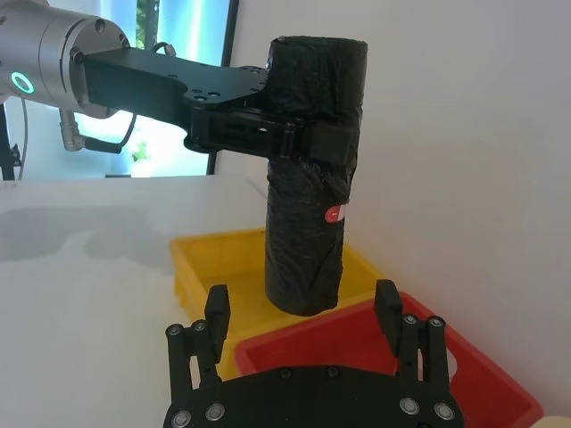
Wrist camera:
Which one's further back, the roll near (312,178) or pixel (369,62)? Pixel (369,62)
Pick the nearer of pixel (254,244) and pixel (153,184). Pixel (254,244)
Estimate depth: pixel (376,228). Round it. 21 inches
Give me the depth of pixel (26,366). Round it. 13 inches
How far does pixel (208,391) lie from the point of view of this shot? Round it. 4 inches
